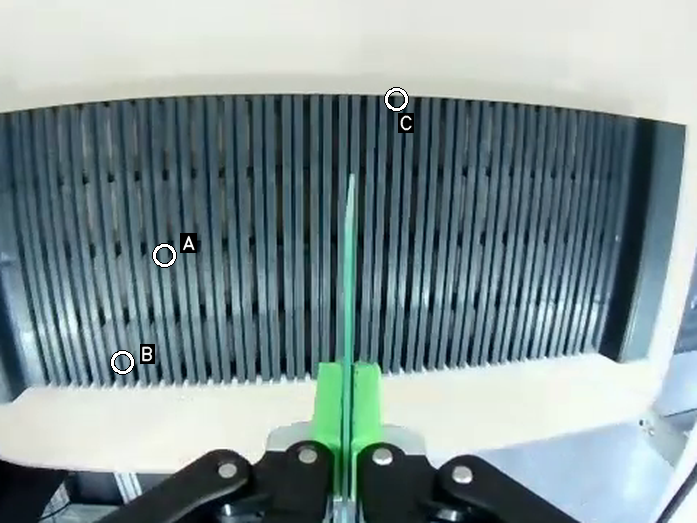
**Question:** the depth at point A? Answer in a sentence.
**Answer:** I'd estimate 28.3 centimeters.

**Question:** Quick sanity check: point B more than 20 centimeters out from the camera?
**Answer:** Yep.

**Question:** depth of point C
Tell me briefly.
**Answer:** 28.2 centimeters, roughly.

